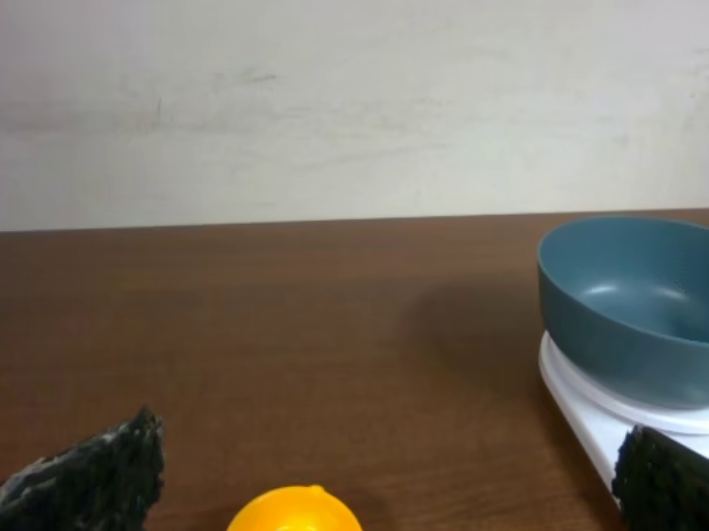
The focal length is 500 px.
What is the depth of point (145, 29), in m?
0.500
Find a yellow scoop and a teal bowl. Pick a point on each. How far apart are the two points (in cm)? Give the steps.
Yellow scoop: pixel (297, 518), depth ≈ 24.0 cm
Teal bowl: pixel (686, 314), depth ≈ 37.5 cm
Gap across the image ≈ 28.4 cm
Depth gap = 37.5 − 24.0 = 13.5 cm
Straight-line distance = √(gap across the image² + depth gap²) = √(28.4² + 13.5²) = 31.4 cm
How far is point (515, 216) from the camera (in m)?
0.653
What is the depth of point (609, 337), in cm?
27.2
